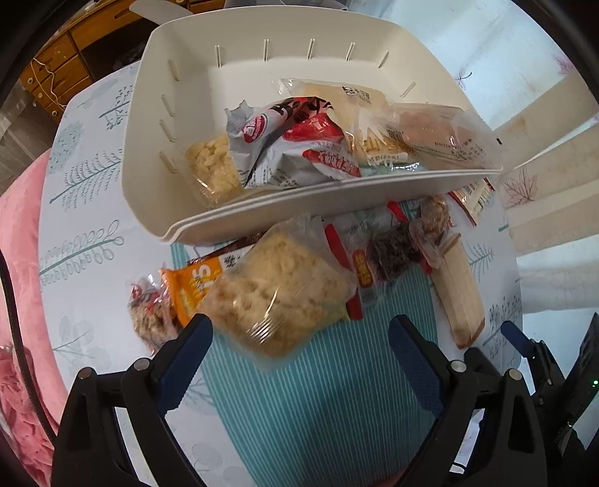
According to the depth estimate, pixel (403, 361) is 9.0 cm from the camera.
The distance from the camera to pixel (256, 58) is 20.4 cm.
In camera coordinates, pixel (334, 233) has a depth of 18.1 cm.
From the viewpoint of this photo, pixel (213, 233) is 13.1 cm away.
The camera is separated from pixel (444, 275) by 19.6 cm.
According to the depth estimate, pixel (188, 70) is 18.4 cm from the camera.
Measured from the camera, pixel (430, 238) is 18.8 cm away.
